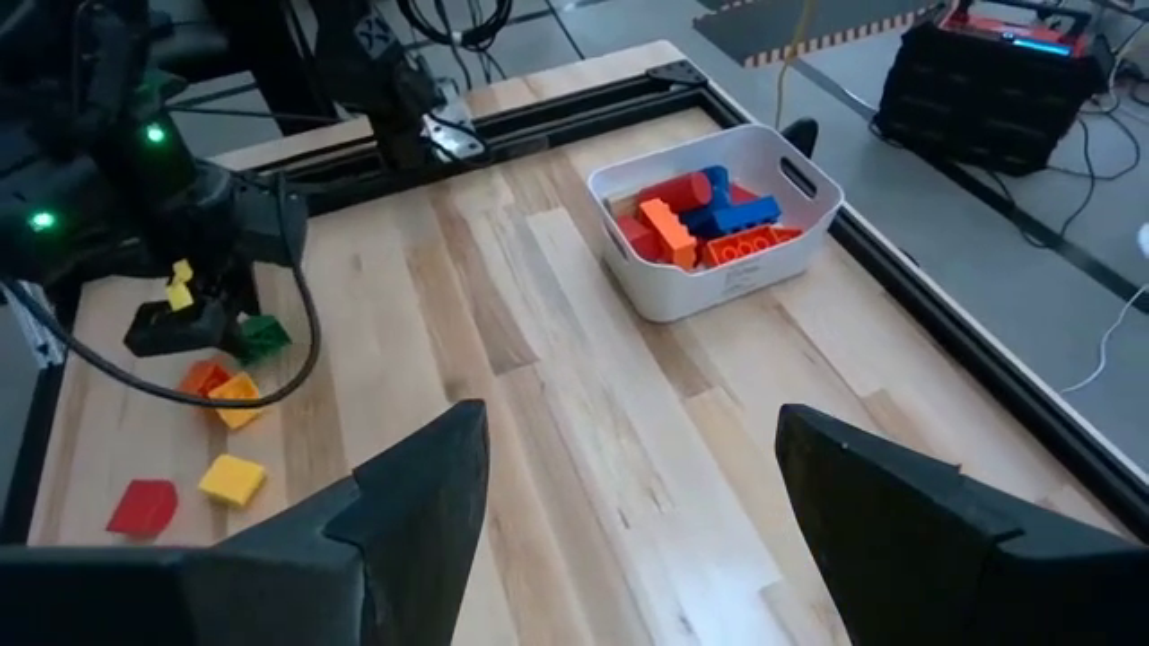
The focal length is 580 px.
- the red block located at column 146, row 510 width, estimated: 38 millimeters
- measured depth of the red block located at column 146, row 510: 418 millimeters
